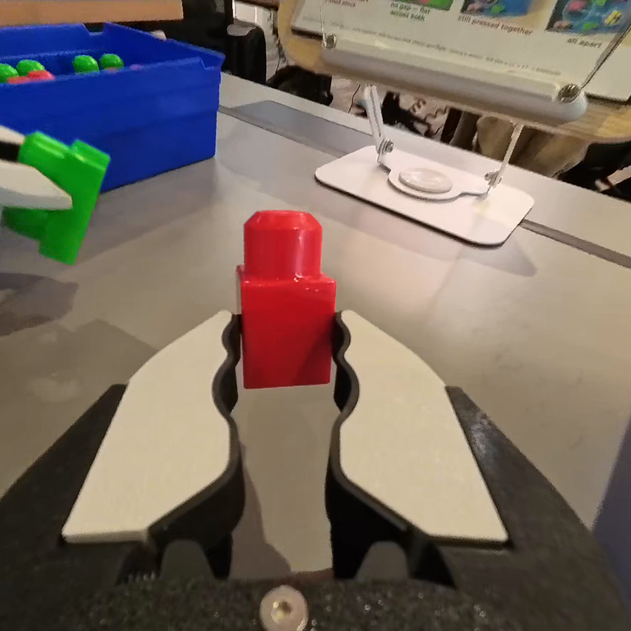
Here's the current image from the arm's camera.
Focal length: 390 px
Along the camera's viewing axis, the spot at (617, 490) is 0.213 m out.
Of the two, the spot at (44, 40) and the spot at (265, 557), the farther is the spot at (44, 40).
Looking through the camera, the spot at (376, 82) is about 0.361 m away.
